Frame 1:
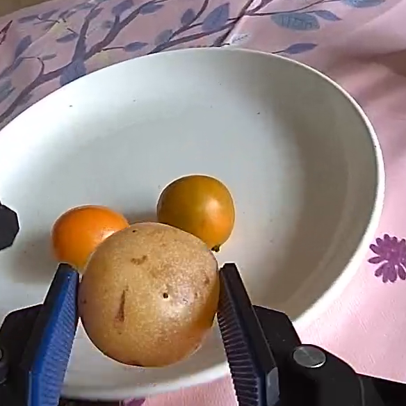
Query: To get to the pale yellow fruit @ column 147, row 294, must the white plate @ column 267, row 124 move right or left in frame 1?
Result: Left.
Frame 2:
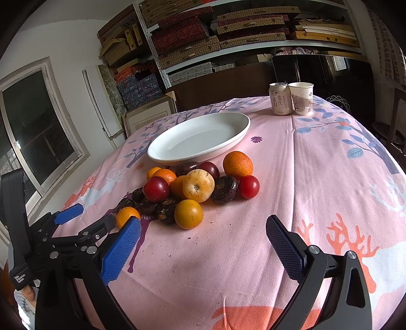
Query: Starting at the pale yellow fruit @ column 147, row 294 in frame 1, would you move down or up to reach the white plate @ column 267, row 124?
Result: Up.
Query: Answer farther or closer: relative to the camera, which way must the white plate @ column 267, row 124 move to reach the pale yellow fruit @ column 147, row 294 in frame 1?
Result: Closer.
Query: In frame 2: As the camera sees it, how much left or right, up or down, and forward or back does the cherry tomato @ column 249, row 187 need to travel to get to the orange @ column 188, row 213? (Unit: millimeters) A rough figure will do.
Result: 76 mm left, 31 mm down, 14 mm back.
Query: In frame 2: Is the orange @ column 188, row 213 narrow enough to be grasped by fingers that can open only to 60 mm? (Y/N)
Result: Y.
